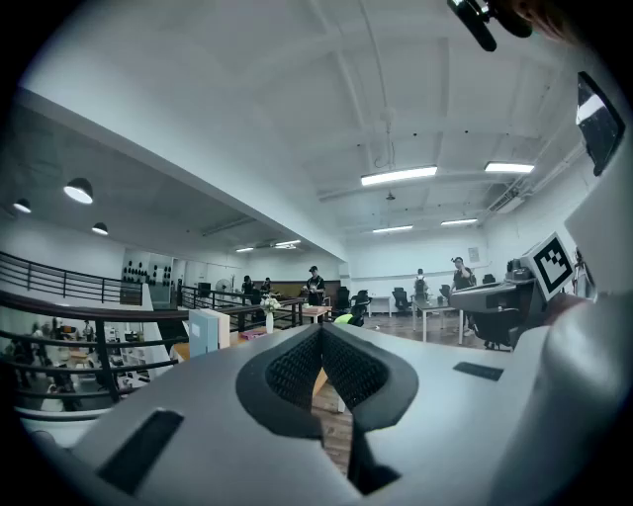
[INFO] the spot at pixel (261,316) distance to camera: 3.1 metres
[INFO] distance the spot at pixel (262,153) to the spot at pixel (270,271): 4.7 metres
[INFO] less depth (the spot at pixel (270,271) vs the spot at pixel (395,127)): The spot at pixel (395,127)
[INFO] the spot at pixel (293,269) z-depth: 5.8 metres
[INFO] depth at the spot at pixel (234,185): 1.4 metres
[INFO] closest to lens, the spot at pixel (349,247) or the spot at pixel (262,153): The spot at pixel (262,153)
[INFO] the spot at pixel (349,247) to the spot at pixel (293,269) dist: 2.4 metres
